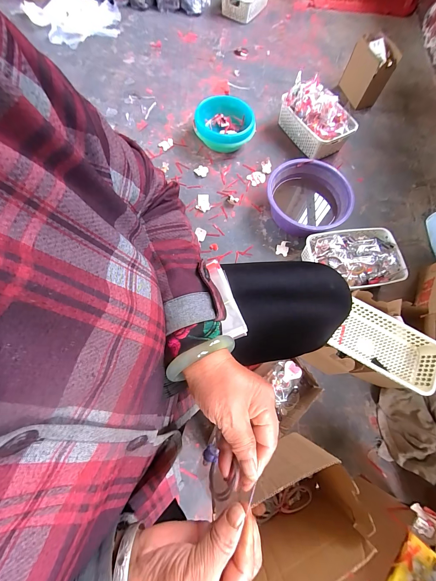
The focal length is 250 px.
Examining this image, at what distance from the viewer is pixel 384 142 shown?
1052 millimetres

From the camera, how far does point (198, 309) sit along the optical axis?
0.243m

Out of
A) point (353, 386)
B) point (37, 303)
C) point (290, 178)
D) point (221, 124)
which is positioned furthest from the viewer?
point (221, 124)

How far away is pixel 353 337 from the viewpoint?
600 millimetres

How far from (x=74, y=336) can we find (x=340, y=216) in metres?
0.873

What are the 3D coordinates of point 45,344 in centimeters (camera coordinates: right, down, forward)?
(-9.7, 3.0, 14.0)

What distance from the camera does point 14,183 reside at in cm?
12.8

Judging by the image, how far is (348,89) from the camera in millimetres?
1115

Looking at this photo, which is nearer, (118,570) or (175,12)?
(118,570)

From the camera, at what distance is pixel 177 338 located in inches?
9.28

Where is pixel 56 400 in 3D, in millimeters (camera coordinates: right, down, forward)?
(-93, 63, 144)

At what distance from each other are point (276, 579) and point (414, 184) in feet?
4.180

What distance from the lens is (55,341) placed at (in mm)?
144

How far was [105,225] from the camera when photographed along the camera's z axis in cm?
17.6

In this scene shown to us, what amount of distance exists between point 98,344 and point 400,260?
36.31 inches

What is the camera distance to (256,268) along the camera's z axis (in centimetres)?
41.7

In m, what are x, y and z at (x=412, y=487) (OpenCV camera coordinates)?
(0.516, 0.523, 0.663)

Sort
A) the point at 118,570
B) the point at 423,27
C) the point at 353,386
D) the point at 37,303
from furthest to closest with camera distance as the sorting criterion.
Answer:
the point at 423,27
the point at 353,386
the point at 118,570
the point at 37,303

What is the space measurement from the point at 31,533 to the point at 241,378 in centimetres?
16.4

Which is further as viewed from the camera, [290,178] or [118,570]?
[290,178]

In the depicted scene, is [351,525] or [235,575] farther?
[351,525]

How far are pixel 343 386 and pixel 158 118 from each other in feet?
4.240

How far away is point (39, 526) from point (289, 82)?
1591 mm
